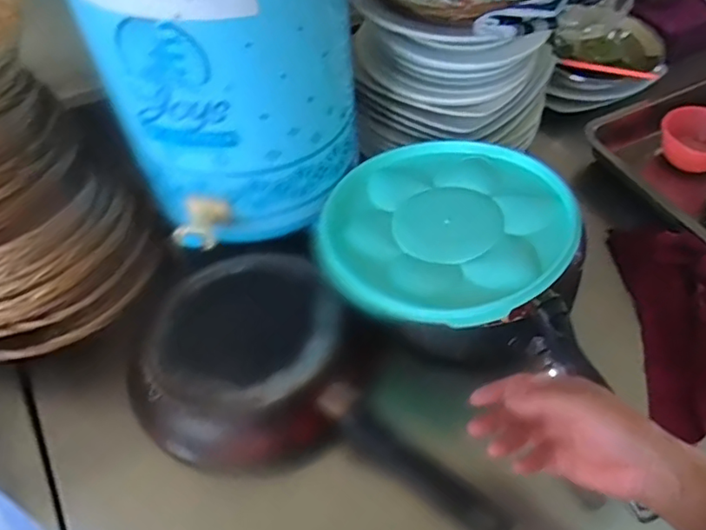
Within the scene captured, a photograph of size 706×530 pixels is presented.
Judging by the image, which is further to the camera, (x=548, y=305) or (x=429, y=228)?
(x=429, y=228)

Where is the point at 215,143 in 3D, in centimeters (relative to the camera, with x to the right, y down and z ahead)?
(-11.9, -10.7, 53.0)

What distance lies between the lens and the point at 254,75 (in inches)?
19.17

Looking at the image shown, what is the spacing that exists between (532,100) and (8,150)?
616 mm

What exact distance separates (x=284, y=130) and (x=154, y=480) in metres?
0.39

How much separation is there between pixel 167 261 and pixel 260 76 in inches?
11.41

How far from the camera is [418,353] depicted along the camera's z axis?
57.0 cm

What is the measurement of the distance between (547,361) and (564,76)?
475 mm

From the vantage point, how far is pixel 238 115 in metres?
0.51

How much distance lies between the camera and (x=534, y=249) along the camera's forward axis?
532 mm

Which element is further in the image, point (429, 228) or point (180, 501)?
point (180, 501)

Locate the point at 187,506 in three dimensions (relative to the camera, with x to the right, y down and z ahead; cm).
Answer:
(-17.4, 25.9, 63.4)

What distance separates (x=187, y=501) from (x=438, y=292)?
14.24 inches

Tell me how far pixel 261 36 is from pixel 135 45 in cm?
9.9

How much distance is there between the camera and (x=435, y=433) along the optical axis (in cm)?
57.1

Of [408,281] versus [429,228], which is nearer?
[408,281]

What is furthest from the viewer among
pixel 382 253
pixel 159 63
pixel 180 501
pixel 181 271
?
pixel 181 271

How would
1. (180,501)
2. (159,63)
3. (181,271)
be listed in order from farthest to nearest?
(181,271), (180,501), (159,63)

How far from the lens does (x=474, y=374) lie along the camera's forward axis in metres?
0.57

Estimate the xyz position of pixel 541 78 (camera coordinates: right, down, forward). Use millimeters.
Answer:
(266, -261, 790)

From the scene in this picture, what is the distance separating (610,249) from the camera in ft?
2.24

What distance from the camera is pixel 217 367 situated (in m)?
0.55

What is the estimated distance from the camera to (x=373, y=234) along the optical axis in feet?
1.87
